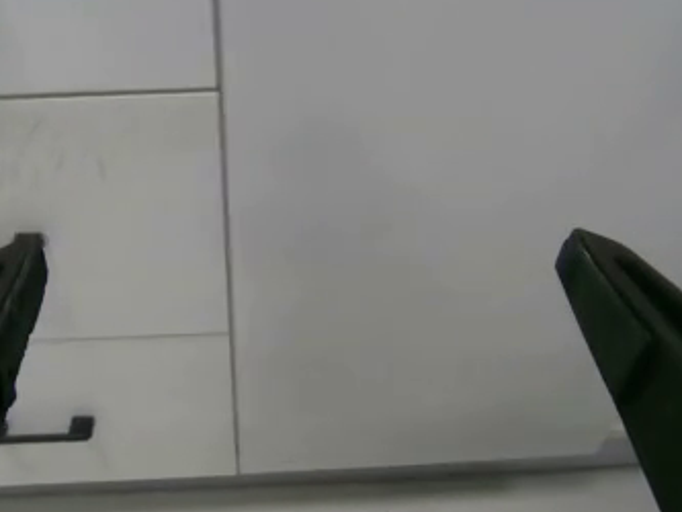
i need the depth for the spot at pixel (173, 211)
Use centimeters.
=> 47.9
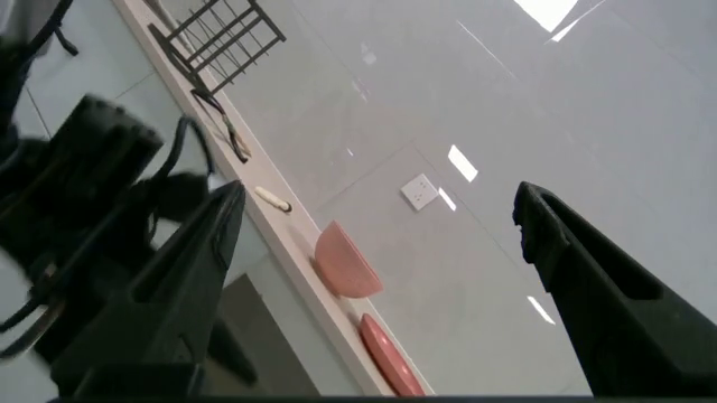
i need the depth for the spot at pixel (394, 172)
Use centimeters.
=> 113.7
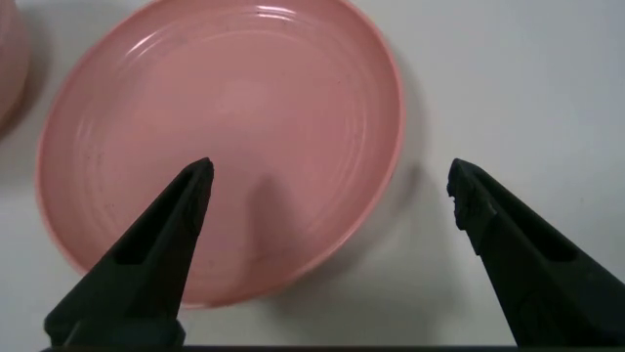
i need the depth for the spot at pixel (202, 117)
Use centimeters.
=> 16.9
